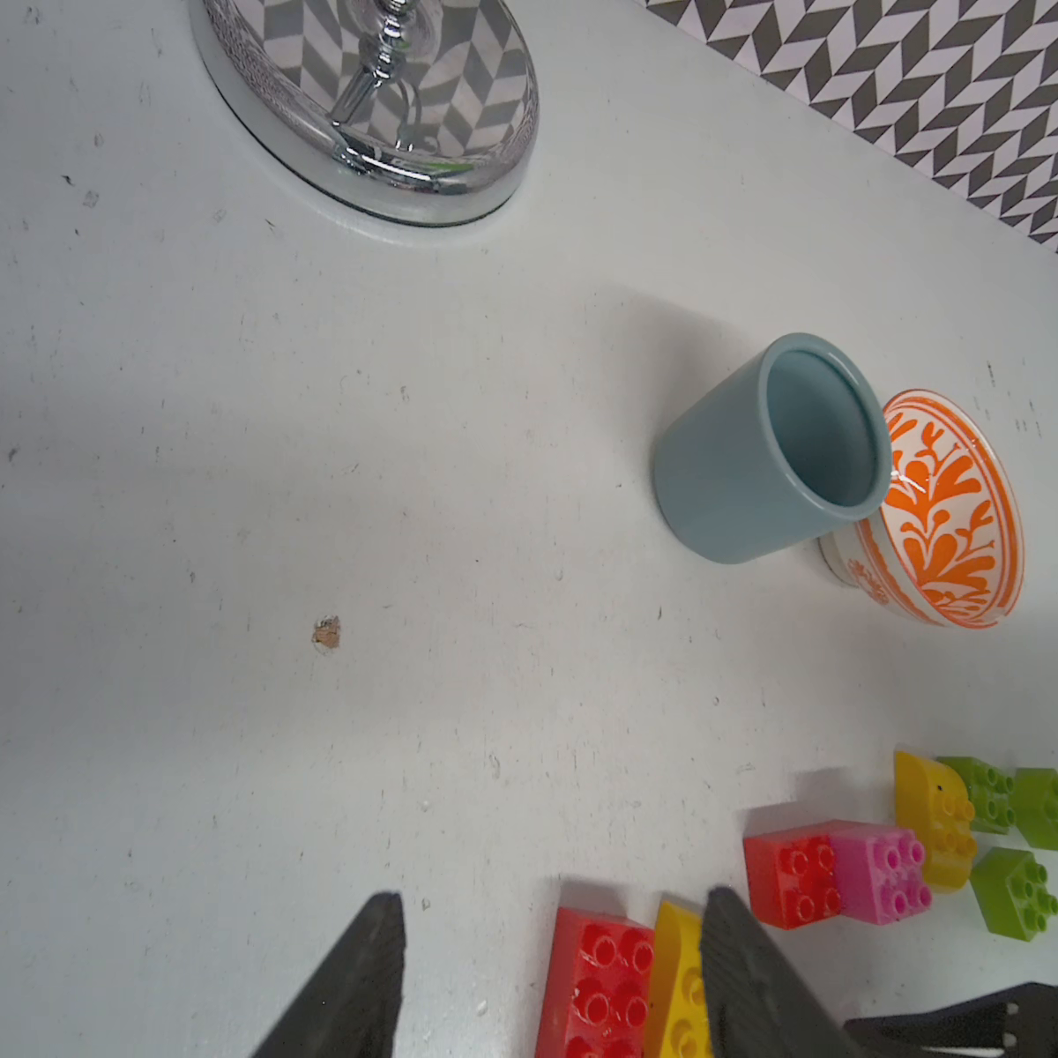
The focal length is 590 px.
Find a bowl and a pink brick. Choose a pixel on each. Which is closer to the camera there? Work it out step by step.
Bowl: at (934, 556), depth ≈ 33.7 cm
Pink brick: at (881, 853), depth ≈ 25.0 cm
Depths: 25.0 < 33.7
Answer: pink brick
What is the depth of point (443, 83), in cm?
26.5
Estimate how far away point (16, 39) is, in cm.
21.2
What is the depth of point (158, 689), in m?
0.186
